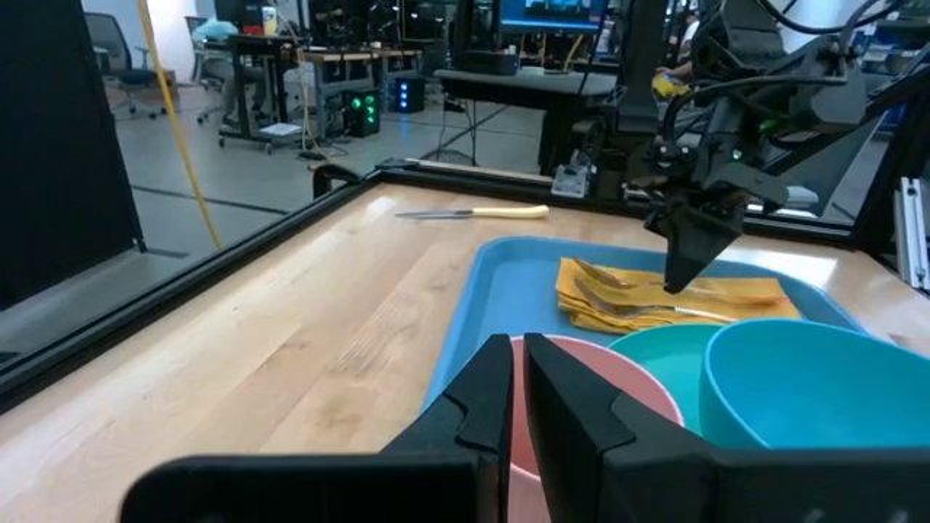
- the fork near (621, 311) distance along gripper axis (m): 0.294
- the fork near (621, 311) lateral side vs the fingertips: right
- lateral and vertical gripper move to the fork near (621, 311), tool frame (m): right by 0.128, then down by 0.131
